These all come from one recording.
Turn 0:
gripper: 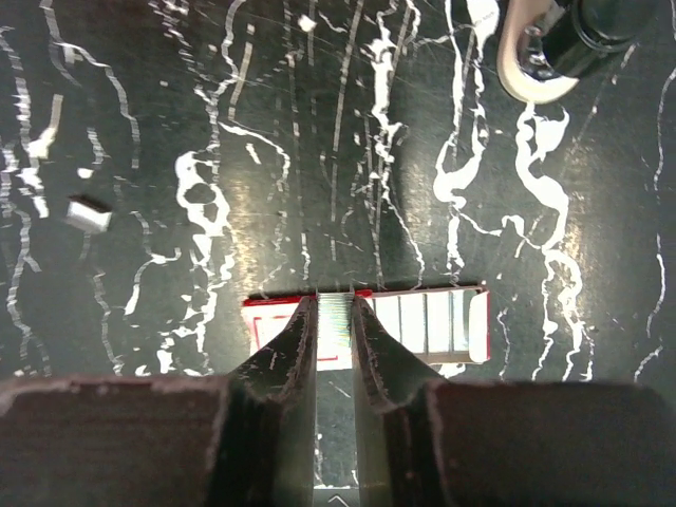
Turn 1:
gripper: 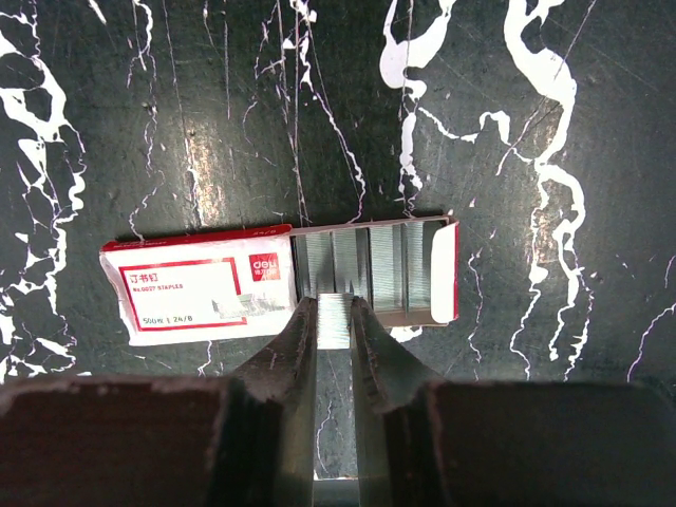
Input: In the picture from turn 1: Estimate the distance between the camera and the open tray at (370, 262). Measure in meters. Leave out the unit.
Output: 0.153
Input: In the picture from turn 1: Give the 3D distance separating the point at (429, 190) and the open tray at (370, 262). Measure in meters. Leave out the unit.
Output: 0.034
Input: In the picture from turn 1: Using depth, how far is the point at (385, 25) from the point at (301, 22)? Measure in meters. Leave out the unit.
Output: 0.027
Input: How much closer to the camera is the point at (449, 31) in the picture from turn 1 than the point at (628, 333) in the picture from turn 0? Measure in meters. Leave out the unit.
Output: 0.085
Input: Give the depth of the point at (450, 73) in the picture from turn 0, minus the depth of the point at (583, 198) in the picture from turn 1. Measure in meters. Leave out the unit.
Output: 0.043
